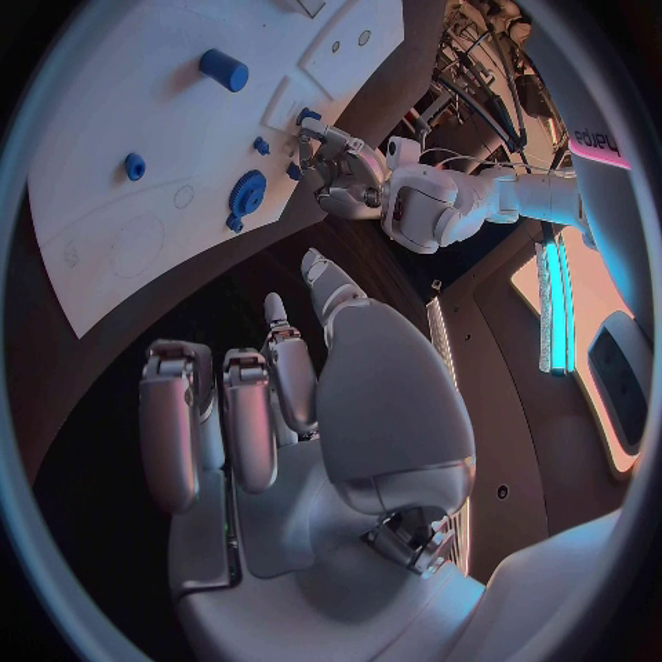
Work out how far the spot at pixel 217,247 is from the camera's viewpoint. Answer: 26.9 centimeters
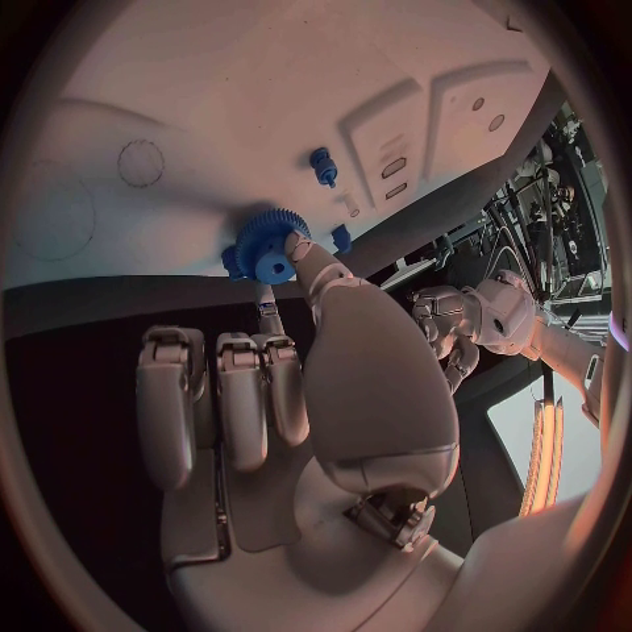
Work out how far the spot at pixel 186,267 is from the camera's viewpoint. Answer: 13.4 centimeters
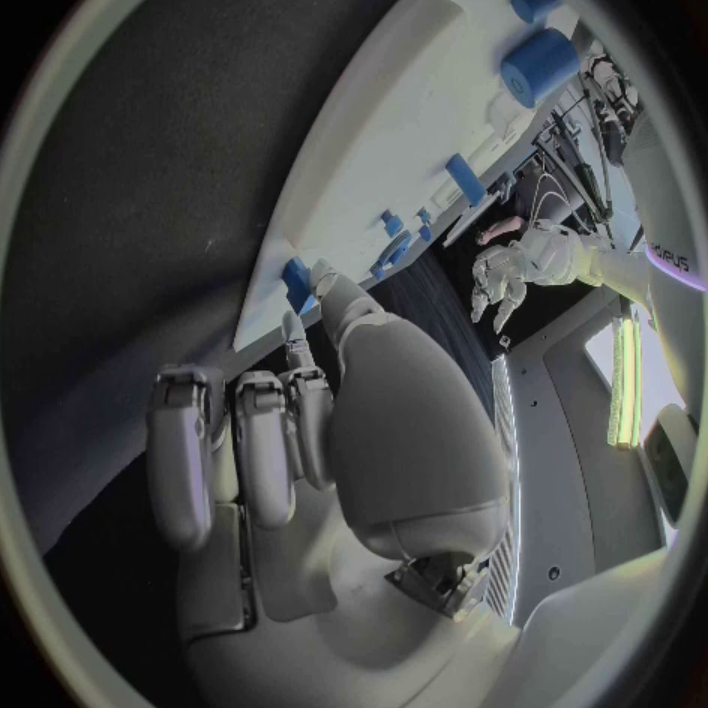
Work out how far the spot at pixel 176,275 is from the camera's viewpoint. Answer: 6.5 centimeters
